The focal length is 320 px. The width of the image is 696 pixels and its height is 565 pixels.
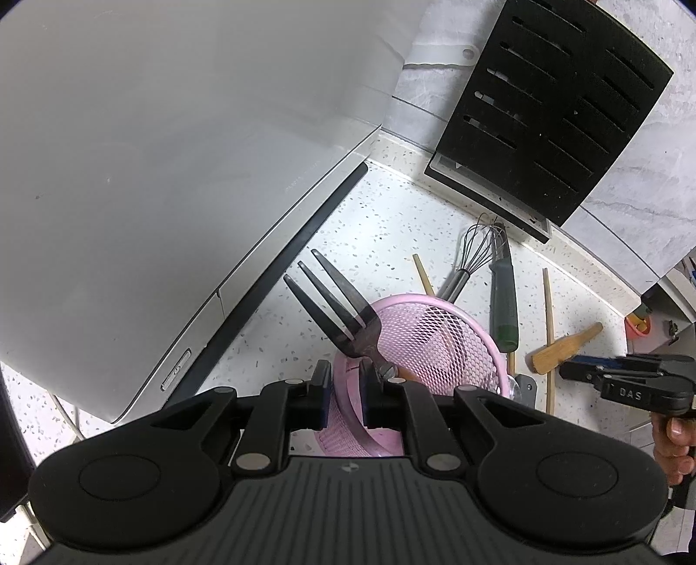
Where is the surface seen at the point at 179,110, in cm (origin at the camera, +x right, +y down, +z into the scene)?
(-4.9, -5.1, 7.2)

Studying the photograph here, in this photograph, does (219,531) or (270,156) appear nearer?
(219,531)

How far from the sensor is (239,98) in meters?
0.094

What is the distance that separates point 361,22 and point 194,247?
5.92 inches

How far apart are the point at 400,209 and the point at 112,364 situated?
1.027ft

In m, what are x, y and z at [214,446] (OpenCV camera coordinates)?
(-0.033, 0.038, 0.068)

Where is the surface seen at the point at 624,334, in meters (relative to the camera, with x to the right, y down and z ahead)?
(0.401, 0.063, 0.349)

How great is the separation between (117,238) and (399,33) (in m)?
0.257

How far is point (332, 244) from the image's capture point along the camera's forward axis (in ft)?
0.971

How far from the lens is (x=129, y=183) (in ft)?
0.230

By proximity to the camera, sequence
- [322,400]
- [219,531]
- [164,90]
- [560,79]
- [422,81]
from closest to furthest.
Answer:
[219,531] → [164,90] → [322,400] → [560,79] → [422,81]

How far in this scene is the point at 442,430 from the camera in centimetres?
7.1

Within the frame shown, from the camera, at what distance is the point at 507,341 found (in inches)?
10.44

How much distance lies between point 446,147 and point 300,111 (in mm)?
199

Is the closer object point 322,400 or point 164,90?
point 164,90

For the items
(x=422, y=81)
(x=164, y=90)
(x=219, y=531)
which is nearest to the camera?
(x=219, y=531)

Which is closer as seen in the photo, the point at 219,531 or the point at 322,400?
the point at 219,531

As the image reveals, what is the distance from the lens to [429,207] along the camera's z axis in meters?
0.364

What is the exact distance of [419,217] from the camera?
0.350 meters

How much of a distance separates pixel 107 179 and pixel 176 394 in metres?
0.169

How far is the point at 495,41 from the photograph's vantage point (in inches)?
7.69

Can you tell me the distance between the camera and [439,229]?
0.346 meters
